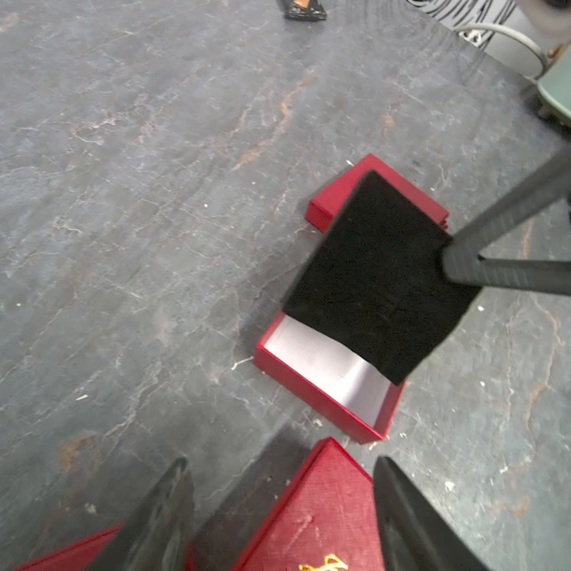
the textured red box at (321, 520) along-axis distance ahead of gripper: 0.020 m.
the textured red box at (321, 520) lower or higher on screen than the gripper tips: Lower.
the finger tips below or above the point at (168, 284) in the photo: Below.
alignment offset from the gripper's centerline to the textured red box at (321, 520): Right by 0.017 m, down by 0.061 m.
